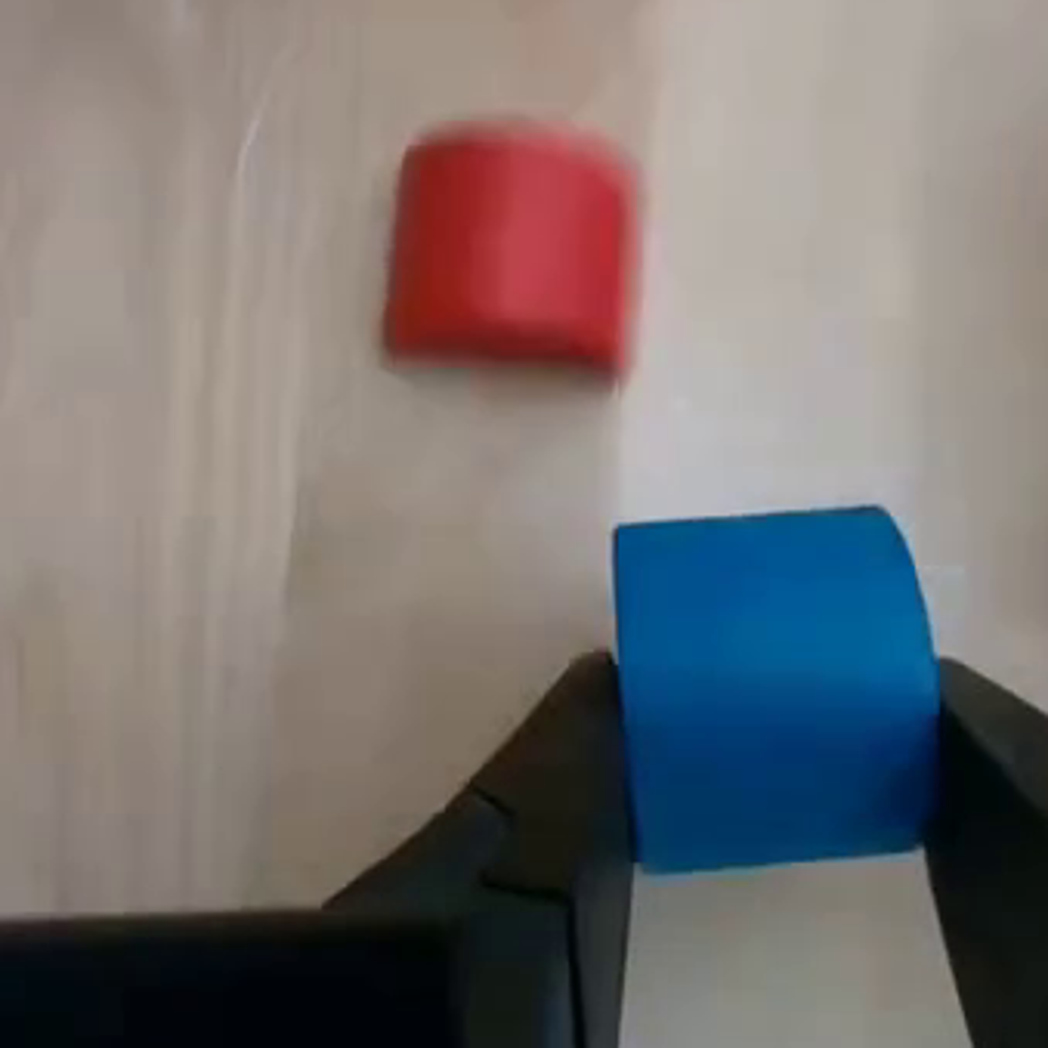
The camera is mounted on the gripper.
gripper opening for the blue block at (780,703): 29 mm
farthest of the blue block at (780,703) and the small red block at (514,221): The small red block
